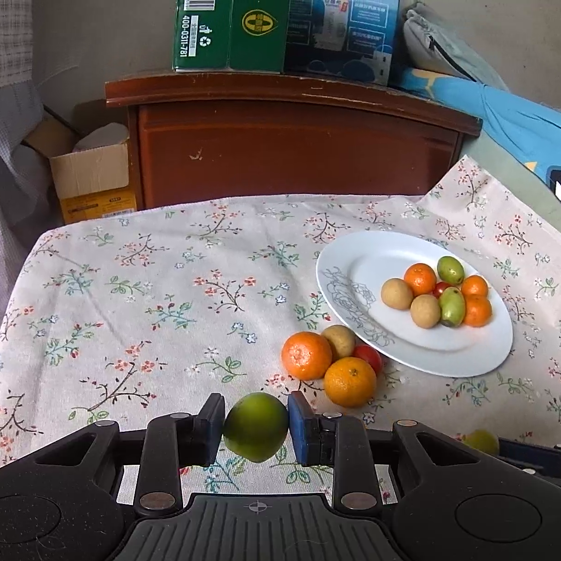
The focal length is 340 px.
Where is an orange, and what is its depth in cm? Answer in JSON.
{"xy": [305, 352], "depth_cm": 22.2}
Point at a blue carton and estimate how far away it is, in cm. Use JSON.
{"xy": [341, 38], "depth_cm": 44.7}
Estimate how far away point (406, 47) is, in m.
0.452
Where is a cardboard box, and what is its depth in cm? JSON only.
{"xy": [218, 34], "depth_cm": 25.7}
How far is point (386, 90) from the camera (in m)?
0.341
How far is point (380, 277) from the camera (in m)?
0.324
